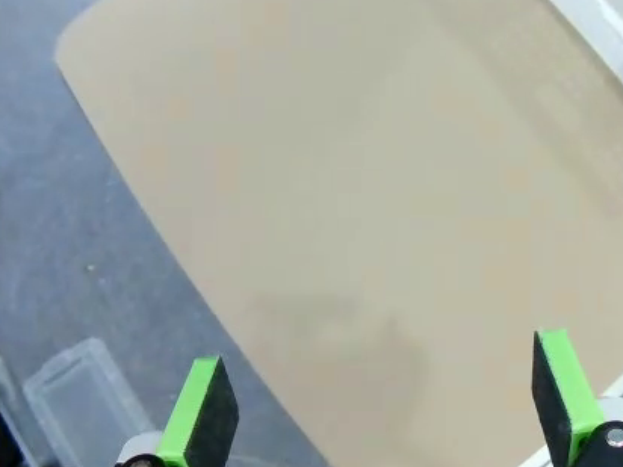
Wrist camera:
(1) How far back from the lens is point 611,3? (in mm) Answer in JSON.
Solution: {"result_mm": 457}
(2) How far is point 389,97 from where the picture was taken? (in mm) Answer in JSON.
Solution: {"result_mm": 471}
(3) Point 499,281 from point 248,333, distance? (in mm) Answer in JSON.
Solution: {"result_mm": 217}
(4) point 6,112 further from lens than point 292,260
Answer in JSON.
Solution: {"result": true}
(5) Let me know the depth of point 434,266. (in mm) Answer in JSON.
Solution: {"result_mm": 452}
